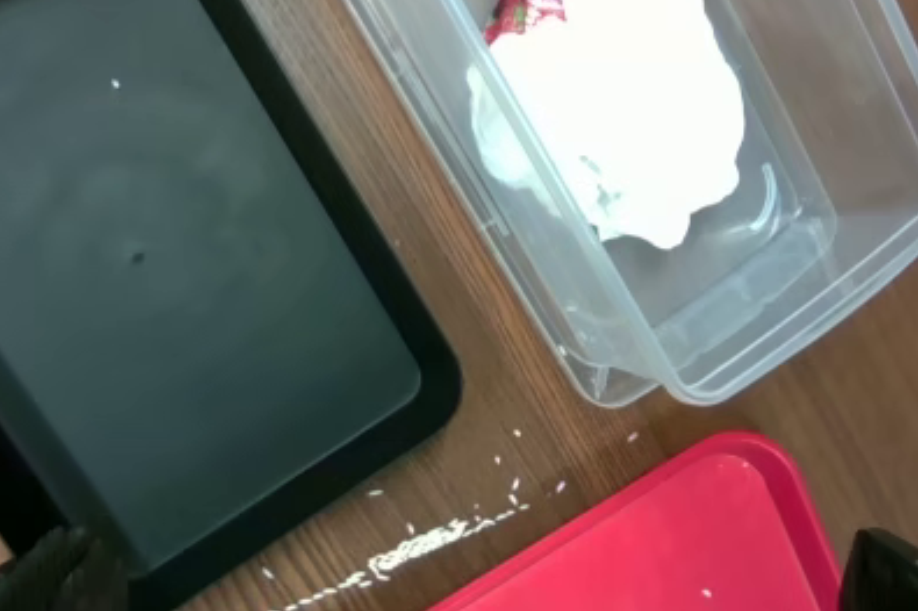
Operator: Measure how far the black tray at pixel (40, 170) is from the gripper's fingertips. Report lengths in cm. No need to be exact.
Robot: 31
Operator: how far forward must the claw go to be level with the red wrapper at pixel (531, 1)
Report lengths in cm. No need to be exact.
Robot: 32
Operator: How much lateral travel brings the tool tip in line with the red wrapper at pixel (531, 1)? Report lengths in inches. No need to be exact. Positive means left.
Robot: -1
